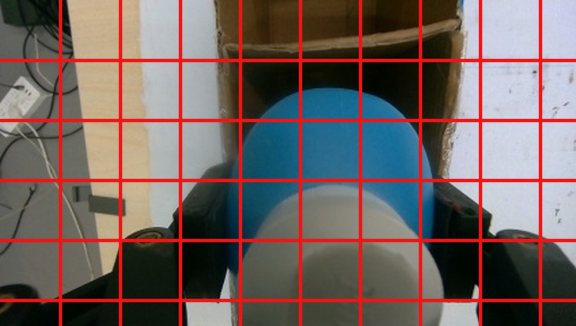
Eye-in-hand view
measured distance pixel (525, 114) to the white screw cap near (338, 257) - 303 mm
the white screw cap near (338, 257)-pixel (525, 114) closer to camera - The white screw cap near (338, 257)
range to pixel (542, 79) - 259 mm
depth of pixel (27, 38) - 948 mm
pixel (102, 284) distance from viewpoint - 65 mm
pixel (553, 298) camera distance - 53 mm
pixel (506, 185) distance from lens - 276 mm
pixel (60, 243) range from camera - 1135 mm
